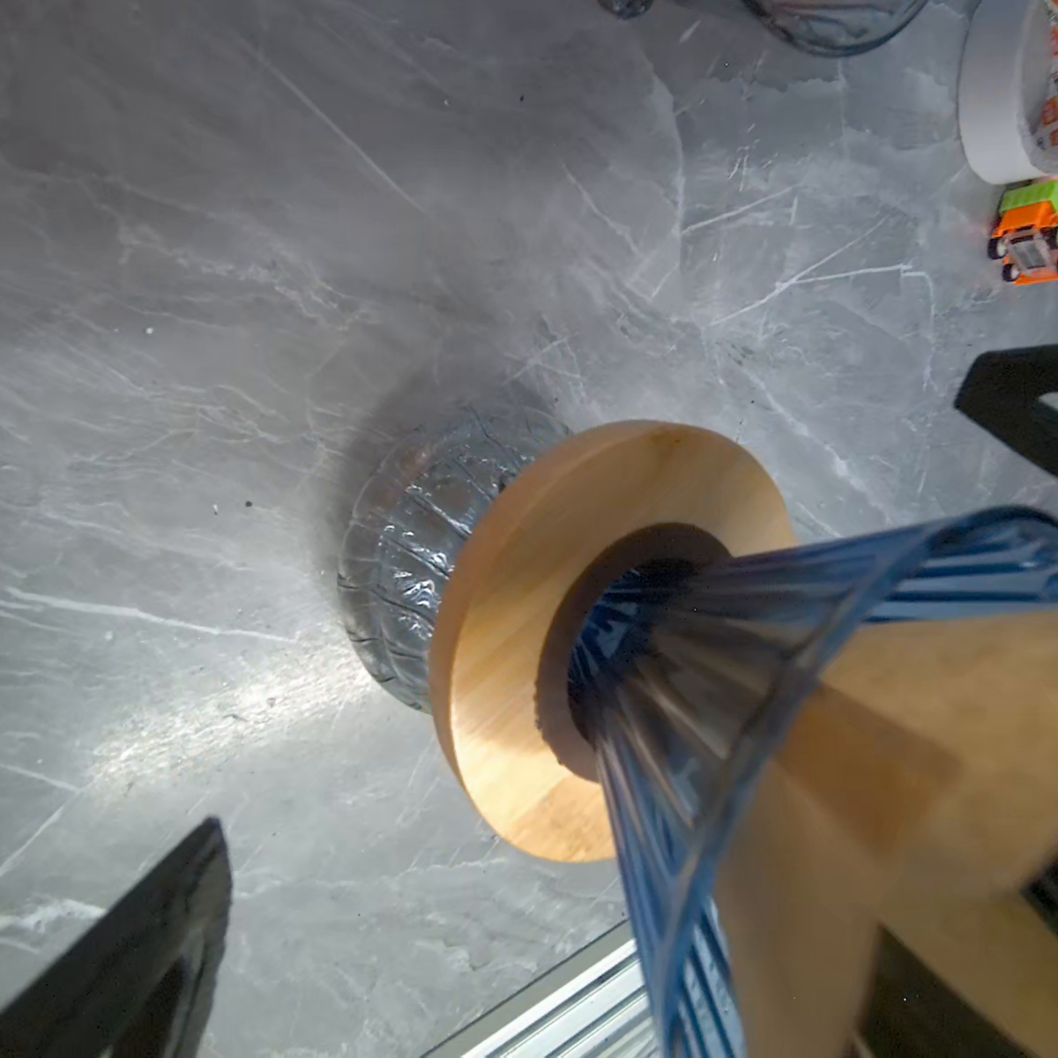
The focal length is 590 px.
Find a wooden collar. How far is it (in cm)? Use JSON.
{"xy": [514, 622], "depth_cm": 11.9}
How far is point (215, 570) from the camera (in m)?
0.195
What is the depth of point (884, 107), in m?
0.276
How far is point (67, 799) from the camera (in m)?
0.192
